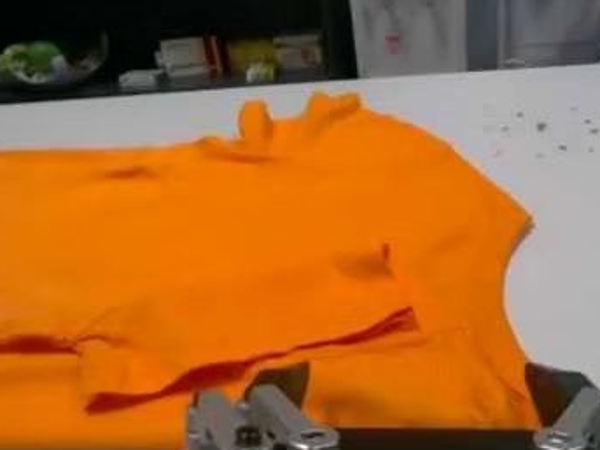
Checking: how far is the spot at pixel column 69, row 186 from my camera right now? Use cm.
48.4 centimetres
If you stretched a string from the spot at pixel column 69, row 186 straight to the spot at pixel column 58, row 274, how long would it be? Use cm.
12.9 centimetres
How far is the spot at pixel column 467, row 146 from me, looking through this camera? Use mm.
438 millimetres
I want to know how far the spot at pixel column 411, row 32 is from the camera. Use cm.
151.7 centimetres
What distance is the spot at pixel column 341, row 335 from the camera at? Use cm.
27.8 centimetres
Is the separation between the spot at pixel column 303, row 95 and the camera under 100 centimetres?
yes
